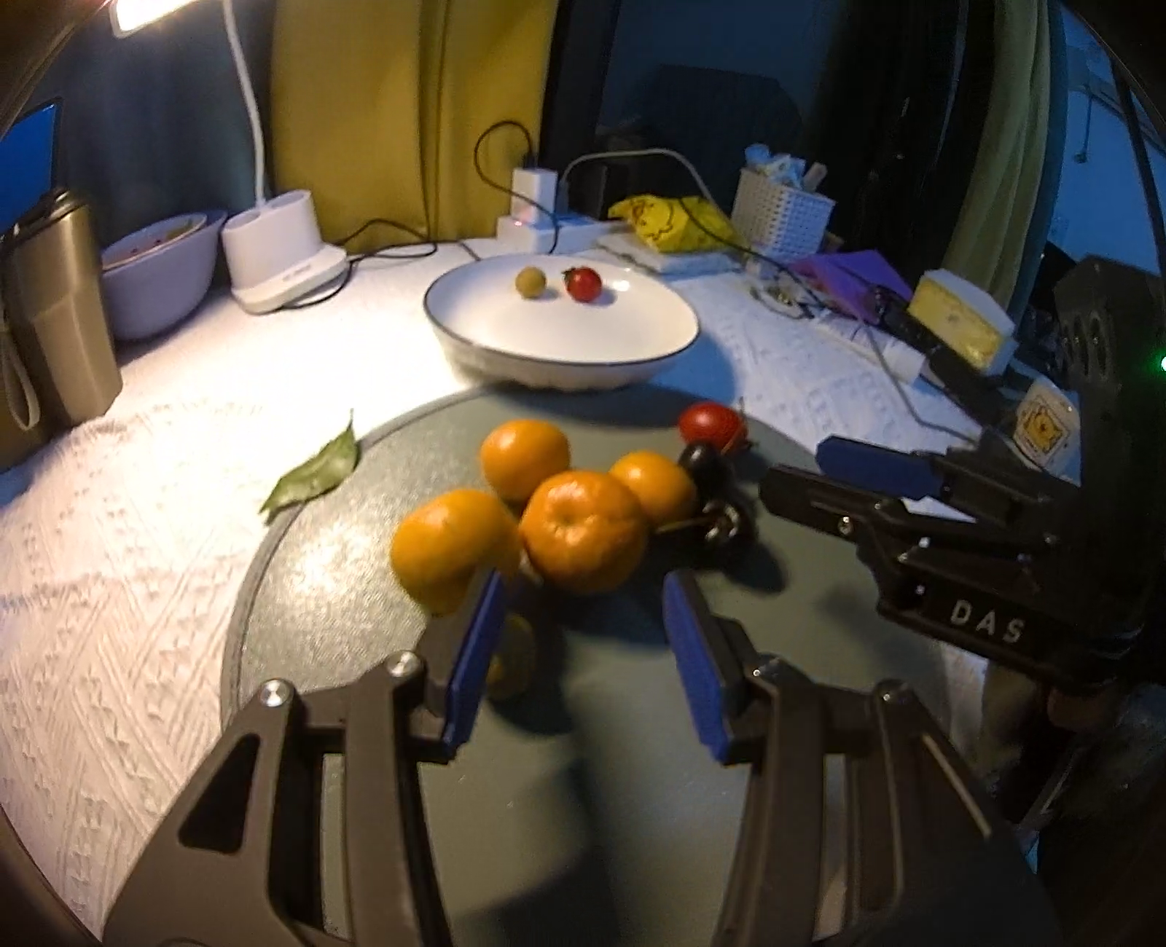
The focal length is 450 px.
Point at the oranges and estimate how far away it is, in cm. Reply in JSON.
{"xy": [583, 528], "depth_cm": 14.1}
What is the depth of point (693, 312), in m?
0.283
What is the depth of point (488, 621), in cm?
9.8
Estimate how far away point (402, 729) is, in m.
0.062
